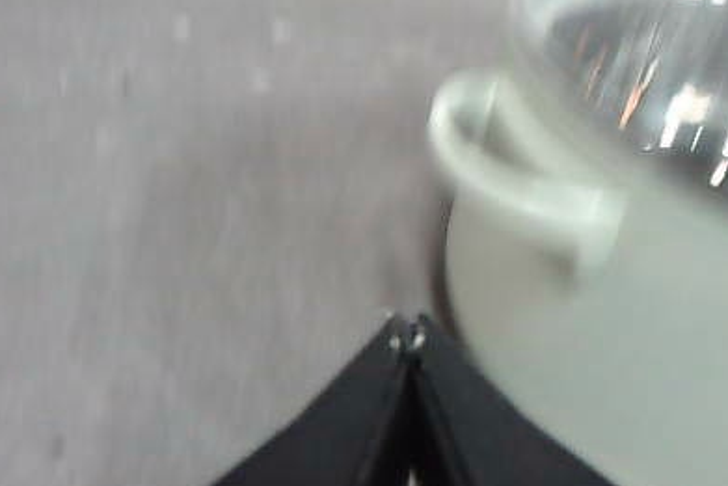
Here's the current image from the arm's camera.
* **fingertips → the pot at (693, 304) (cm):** 11.8
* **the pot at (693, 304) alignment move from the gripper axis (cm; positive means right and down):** [7.5, 3.9]
